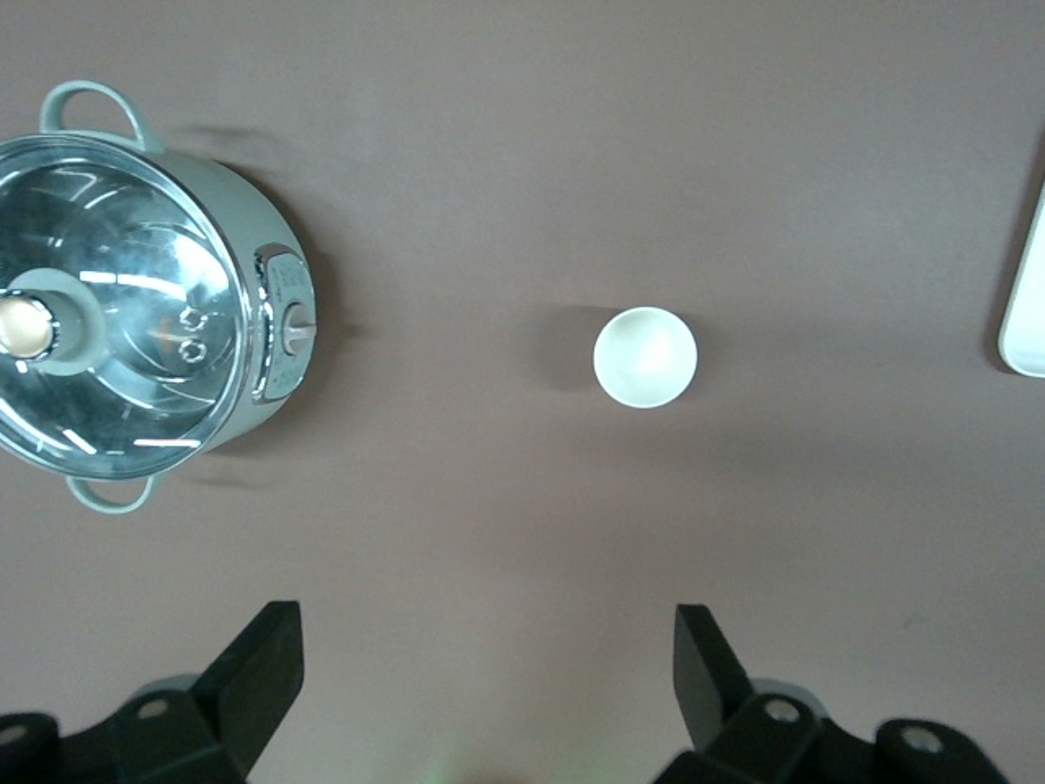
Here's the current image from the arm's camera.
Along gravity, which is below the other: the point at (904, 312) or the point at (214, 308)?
point at (904, 312)
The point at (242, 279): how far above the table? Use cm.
13.0
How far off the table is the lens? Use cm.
55.9
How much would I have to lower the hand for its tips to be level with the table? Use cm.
41.5
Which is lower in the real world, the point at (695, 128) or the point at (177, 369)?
point at (695, 128)
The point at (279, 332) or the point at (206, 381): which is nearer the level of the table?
point at (206, 381)
